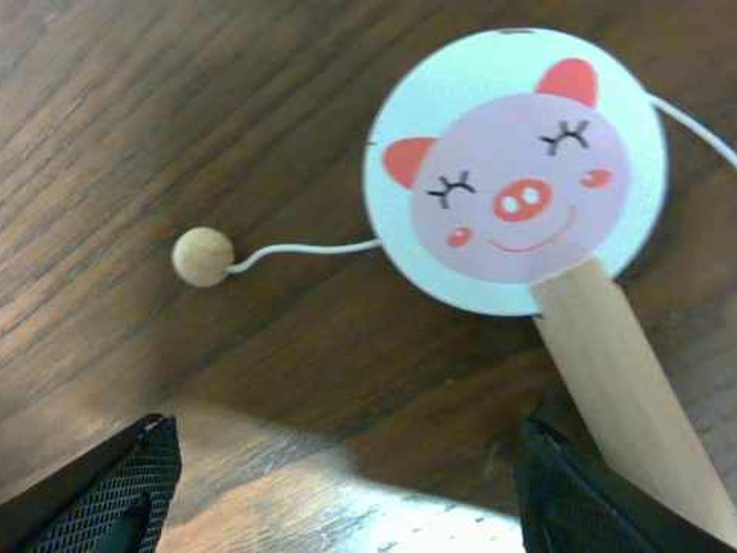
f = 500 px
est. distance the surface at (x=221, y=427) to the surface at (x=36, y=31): 10.2 centimetres.
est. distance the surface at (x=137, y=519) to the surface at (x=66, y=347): 5.5 centimetres.
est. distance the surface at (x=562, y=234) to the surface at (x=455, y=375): 3.5 centimetres.
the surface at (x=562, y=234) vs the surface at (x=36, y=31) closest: The surface at (x=562, y=234).
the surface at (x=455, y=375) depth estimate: 10.1 centimetres.
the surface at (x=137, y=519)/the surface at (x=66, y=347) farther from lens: The surface at (x=66, y=347).
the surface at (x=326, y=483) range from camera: 10.8 centimetres.
